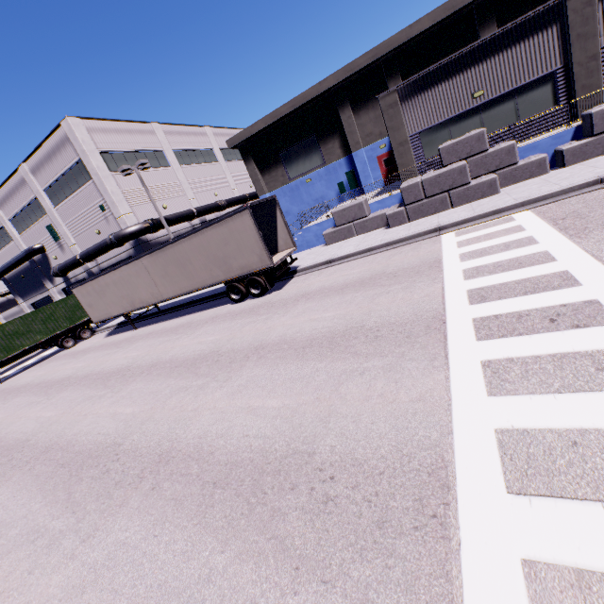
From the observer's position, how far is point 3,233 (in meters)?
32.3

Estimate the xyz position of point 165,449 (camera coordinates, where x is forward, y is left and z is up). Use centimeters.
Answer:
(601, 271, -294)

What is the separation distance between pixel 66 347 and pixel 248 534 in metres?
26.2

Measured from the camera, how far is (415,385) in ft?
16.1

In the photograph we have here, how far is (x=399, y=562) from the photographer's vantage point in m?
2.84

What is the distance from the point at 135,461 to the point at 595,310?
871 cm

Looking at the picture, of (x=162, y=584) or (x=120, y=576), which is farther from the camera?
(x=120, y=576)

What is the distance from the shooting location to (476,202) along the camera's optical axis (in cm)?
1365

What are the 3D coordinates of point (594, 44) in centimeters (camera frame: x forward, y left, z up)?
(1286, -1244, 1095)

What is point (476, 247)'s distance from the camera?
9.36 m

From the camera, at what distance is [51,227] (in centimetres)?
2842

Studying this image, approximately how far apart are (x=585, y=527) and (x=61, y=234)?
36.7 m

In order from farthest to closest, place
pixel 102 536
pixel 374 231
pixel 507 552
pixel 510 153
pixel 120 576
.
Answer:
pixel 374 231 → pixel 510 153 → pixel 102 536 → pixel 120 576 → pixel 507 552

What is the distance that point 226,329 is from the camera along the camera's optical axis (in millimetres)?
11797

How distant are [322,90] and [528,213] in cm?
2012

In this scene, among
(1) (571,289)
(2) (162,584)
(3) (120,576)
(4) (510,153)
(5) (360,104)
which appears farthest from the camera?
(5) (360,104)

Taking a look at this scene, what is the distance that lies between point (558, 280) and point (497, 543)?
5.38 m

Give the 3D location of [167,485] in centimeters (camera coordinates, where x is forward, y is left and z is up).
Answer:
(504, 224, -306)

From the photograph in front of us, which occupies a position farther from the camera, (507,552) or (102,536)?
(102,536)

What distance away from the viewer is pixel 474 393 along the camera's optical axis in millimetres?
4297

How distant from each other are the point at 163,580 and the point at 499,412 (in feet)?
15.0

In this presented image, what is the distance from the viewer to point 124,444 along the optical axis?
6848 mm

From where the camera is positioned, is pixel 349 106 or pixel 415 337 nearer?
pixel 415 337
